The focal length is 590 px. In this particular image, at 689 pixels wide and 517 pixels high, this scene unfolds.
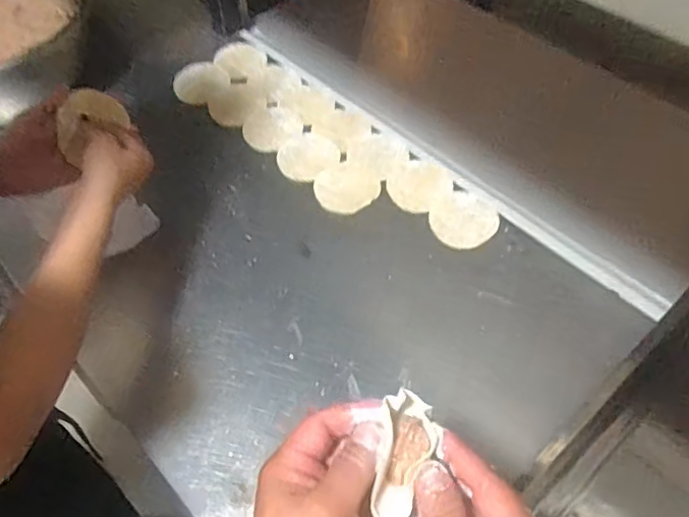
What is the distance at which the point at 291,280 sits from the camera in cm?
66.7

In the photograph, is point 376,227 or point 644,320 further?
point 376,227

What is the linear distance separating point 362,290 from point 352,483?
0.343 metres

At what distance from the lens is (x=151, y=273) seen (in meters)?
0.734

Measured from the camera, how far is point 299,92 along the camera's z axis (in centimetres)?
84.1

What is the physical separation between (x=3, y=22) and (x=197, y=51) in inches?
12.52

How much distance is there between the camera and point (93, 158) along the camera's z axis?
0.518 m

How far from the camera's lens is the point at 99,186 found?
20.29 inches

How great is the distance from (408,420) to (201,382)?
298 mm

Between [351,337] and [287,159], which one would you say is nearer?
[351,337]

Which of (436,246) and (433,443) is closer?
(433,443)

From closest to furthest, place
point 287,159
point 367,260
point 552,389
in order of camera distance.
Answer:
point 552,389 → point 367,260 → point 287,159

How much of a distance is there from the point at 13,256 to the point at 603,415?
2.065ft

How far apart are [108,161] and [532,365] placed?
18.14 inches

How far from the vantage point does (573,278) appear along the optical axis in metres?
0.669

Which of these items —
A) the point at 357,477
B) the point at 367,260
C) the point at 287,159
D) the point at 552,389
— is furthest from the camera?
the point at 287,159

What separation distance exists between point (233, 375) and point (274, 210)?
218mm

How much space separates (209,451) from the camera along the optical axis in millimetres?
564

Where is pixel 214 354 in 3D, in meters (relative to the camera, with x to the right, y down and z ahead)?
(-0.137, 0.101, 0.615)

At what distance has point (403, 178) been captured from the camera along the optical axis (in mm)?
754

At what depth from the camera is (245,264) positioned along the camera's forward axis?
2.226 feet

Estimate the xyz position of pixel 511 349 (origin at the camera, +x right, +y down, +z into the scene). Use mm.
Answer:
(174, 95, 627)

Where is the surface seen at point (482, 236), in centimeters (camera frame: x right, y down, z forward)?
(16.3, -2.6, 70.8)
